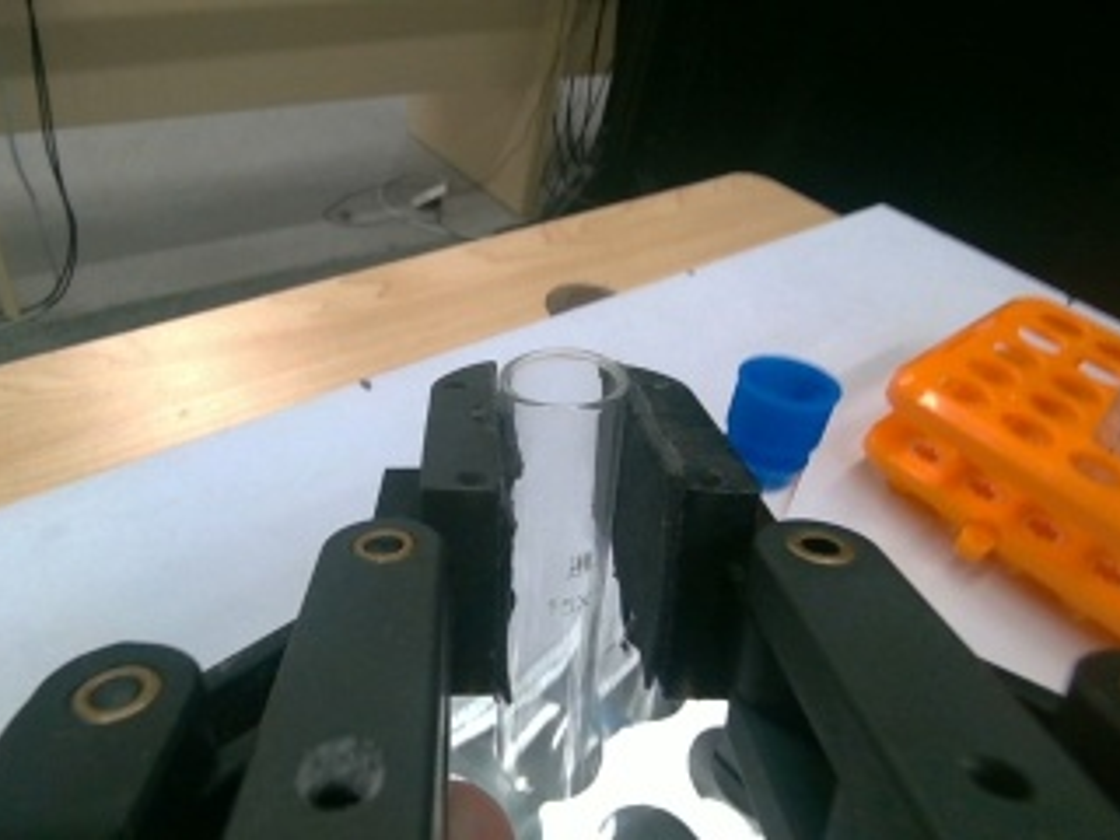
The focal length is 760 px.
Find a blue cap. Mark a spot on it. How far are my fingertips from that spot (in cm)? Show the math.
Where the fingertips would meet: pixel (542, 433), depth ≈ 11.2 cm
Blue cap: pixel (789, 393), depth ≈ 12.5 cm
Ahead = object depth - fingertip depth = 12.5 - 11.2 = 1.3 cm
Right of the fingertips ≈ 4.2 cm
Down from the fingertips ≈ -0.6 cm
Distance = √(ahead² + right² + down²) = √(1.3² + 4.2² + (-0.6)²) = 4.4 cm
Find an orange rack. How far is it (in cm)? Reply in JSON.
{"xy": [1097, 523], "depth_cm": 23.3}
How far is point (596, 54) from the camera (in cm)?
164.0
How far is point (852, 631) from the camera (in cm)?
6.0
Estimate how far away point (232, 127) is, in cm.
212.4
